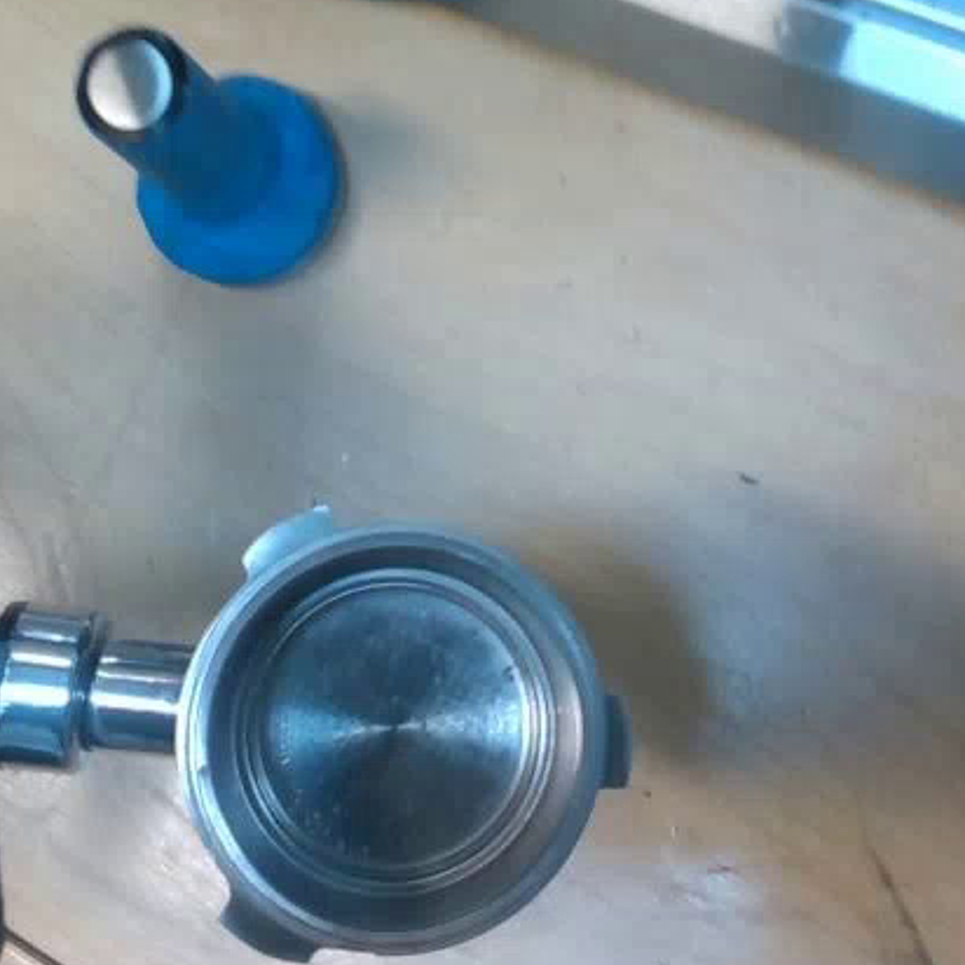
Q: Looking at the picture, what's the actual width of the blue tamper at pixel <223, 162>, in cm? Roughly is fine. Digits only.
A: 5
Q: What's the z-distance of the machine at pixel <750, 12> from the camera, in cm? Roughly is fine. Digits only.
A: 28
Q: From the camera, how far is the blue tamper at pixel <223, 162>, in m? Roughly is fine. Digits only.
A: 0.31
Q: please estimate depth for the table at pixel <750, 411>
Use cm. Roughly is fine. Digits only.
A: 32
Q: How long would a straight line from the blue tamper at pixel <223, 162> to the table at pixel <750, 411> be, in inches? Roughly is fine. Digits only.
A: 5
